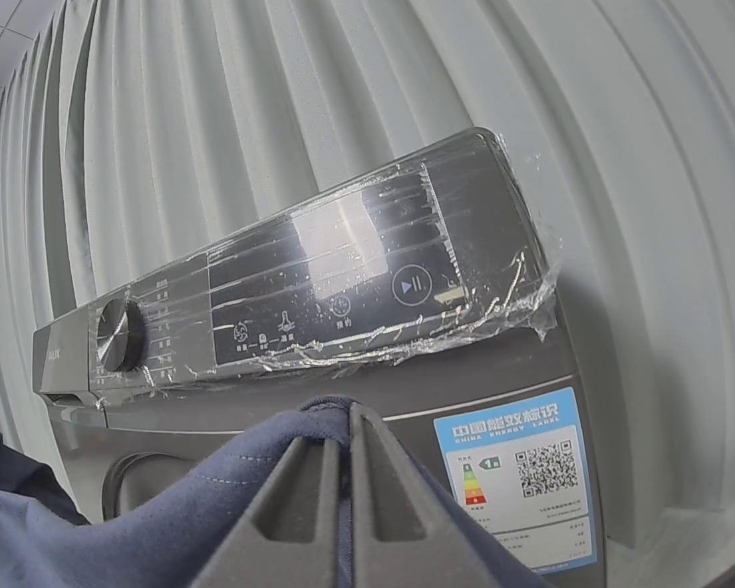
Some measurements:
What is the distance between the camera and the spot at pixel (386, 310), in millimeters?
That's 162 mm.
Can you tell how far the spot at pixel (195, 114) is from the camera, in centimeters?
It's roughly 87.4 cm from the lens.
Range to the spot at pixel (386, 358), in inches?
Close to 6.4 in.
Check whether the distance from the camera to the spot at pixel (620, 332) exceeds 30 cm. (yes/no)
yes
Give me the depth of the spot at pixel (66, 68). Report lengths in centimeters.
Roughly 102.6 cm from the viewpoint.
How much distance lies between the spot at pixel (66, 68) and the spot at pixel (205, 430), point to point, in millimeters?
Around 1880 mm.
